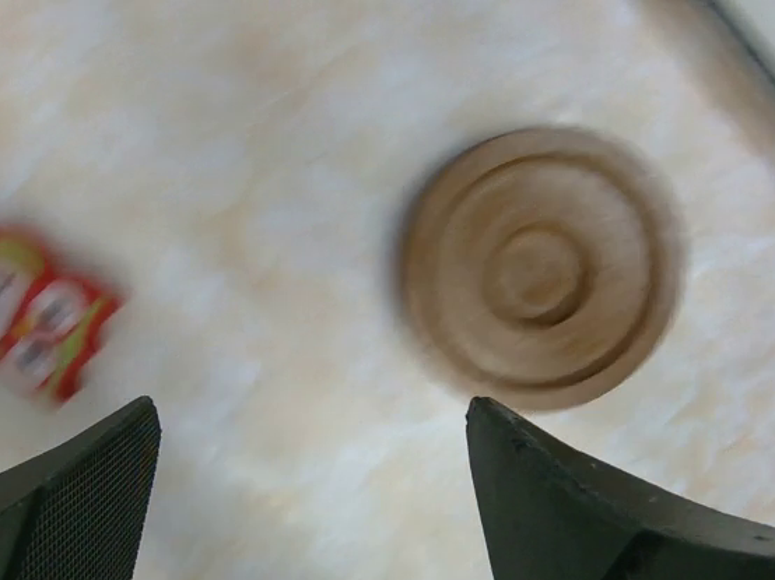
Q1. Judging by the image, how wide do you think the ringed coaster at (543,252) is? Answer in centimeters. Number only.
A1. 10.9

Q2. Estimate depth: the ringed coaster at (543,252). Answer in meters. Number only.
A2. 0.232

